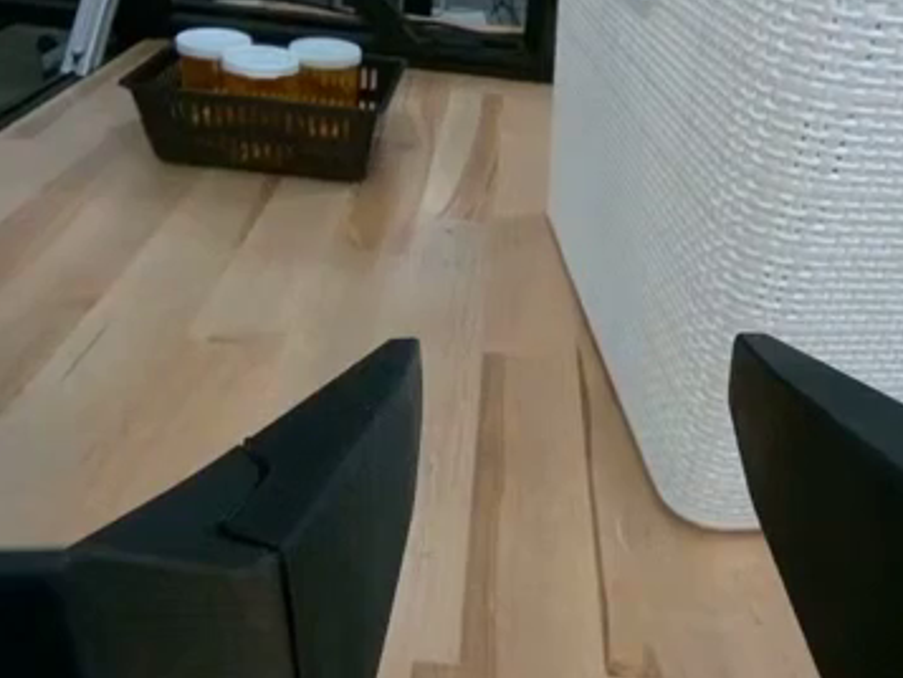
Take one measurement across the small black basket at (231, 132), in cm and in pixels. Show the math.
Real size ≈ 14.1 cm
Opposite edges: (139, 110), (379, 119)
Size in pixels = sqrt((379 - 139)^2 + (119 - 110)^2) = 240 px
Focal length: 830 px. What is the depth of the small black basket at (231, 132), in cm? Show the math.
Depth = focal length * real size / size in pixels = 830 * 14.1 / 240 = 48.8 cm
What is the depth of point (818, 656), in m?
0.085
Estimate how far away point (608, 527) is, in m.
0.300
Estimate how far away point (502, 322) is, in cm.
40.4
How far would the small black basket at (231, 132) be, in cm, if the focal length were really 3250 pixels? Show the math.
Depth = focal length * real size / size in pixels = 3250 * 14.1 / 240 = 190.9 cm
